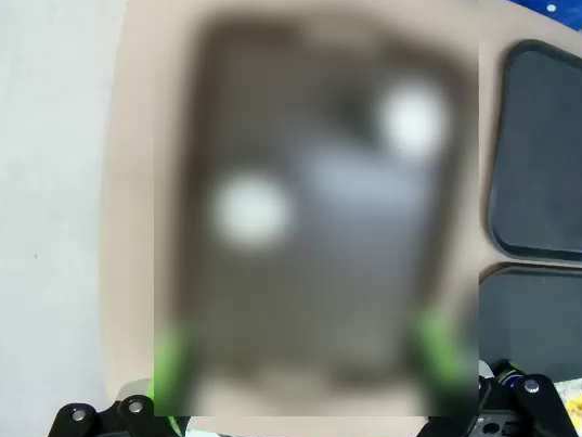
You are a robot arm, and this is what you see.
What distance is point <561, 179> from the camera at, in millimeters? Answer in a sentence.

From the lens, point <561, 179> is about 413 mm away.

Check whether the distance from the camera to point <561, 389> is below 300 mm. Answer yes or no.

No.

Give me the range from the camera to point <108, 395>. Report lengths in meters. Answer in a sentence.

In this image, the depth of point <108, 395> is roughly 0.440 m.

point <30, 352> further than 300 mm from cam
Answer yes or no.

Yes.

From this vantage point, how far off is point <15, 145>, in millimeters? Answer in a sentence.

The distance between the lens and point <15, 145> is 374 mm.

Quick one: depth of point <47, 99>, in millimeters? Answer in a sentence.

Point <47, 99> is at a depth of 365 mm.

